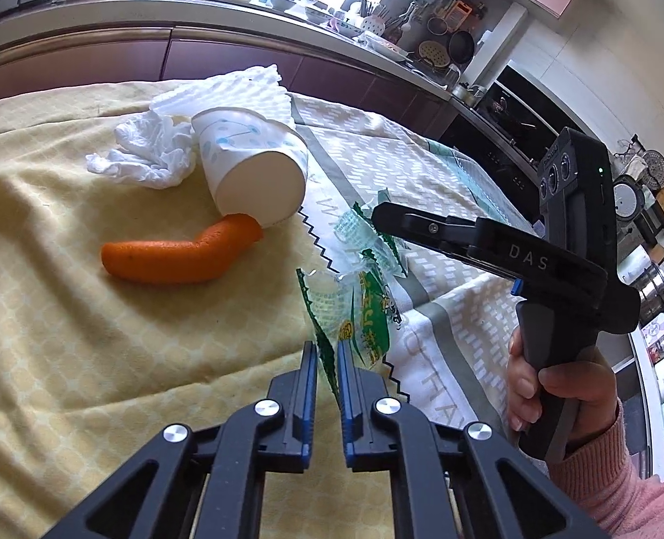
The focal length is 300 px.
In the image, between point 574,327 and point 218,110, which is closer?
point 574,327

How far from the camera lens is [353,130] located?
35.8 centimetres

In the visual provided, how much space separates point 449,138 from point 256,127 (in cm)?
156.7

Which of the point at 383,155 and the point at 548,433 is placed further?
the point at 383,155

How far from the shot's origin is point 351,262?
196mm

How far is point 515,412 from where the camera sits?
0.157m

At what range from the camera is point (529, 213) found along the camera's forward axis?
129.8cm

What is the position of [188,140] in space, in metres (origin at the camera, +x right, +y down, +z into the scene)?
(-0.087, -0.079, 0.154)

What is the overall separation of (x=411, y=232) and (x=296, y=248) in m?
0.069

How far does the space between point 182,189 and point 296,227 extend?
7.8 cm

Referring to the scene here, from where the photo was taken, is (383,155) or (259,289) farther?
(383,155)

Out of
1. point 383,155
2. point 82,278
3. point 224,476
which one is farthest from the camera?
point 383,155

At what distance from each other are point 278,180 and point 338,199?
95mm

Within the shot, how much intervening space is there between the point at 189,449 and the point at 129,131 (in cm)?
19.4

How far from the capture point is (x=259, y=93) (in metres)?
0.166

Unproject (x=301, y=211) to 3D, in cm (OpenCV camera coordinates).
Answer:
(-2.1, -4.1, 20.6)

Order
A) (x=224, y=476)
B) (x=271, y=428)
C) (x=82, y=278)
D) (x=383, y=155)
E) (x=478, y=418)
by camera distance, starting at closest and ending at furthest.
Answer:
(x=224, y=476), (x=271, y=428), (x=82, y=278), (x=478, y=418), (x=383, y=155)

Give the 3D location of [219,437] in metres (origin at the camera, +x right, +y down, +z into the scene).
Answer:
(-0.029, 0.043, 0.064)

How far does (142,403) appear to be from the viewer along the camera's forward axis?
88mm

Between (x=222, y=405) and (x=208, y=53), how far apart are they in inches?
23.60

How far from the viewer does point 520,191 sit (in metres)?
1.296

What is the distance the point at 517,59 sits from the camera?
132.0 cm

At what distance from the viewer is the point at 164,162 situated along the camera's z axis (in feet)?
0.480
